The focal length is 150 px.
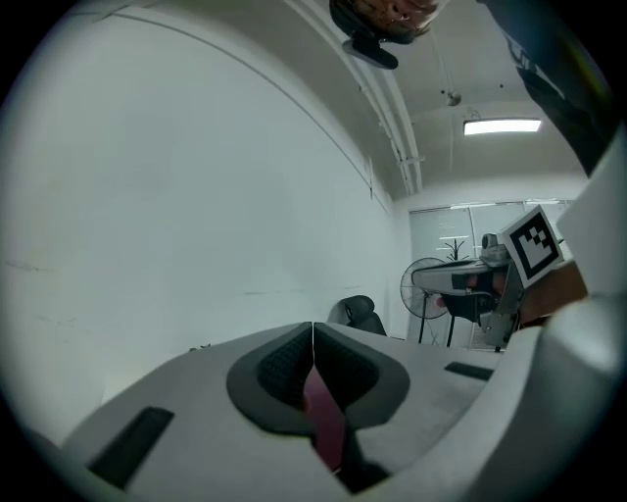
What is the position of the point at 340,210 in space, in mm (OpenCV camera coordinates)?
(202, -294, 1029)

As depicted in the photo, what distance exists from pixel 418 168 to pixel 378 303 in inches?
81.72

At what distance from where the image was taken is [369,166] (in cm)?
170.0

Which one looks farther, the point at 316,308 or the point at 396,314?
the point at 396,314

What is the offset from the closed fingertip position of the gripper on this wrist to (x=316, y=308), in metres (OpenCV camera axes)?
(0.017, 0.256, 0.659)

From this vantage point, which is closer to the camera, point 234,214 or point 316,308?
point 234,214

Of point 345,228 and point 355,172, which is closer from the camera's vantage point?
point 345,228

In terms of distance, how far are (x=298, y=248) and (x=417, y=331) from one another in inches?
111.47

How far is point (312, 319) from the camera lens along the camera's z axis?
732mm

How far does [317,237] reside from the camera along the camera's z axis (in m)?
0.81

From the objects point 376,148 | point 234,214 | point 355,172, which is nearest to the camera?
point 234,214

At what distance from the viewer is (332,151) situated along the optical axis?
1013 millimetres

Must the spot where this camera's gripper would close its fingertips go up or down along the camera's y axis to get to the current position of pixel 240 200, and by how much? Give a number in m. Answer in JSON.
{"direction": "up", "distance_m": 0.235}

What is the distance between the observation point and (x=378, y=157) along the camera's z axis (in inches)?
84.99

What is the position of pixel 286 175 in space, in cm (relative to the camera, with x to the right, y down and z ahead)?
(-12.2, -35.9, 65.6)

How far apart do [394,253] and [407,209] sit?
2.889ft

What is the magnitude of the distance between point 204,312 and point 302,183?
707mm

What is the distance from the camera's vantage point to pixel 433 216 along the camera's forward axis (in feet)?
7.18

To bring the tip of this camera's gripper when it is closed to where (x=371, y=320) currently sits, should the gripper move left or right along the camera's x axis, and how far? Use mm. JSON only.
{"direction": "right", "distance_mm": 441}

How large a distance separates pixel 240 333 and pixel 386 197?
2.62 m

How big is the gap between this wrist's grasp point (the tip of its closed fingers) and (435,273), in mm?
153

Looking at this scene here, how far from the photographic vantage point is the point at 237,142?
1.522 feet

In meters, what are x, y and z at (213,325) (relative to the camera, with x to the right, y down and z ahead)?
(-0.309, 0.231, 0.384)

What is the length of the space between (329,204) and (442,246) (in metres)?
2.42

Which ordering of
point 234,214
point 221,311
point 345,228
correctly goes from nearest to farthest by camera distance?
point 221,311 → point 234,214 → point 345,228

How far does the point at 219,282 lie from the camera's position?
0.42 metres

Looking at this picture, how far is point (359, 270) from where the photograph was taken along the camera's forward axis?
1.21 m
